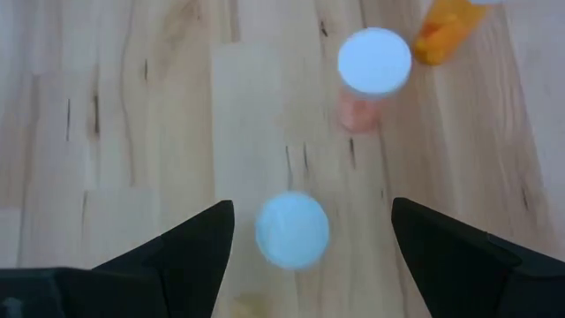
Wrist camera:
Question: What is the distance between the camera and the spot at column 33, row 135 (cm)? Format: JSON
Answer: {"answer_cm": 19.3}

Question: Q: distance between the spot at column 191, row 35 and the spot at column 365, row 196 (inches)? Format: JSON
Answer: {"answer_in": 5.9}

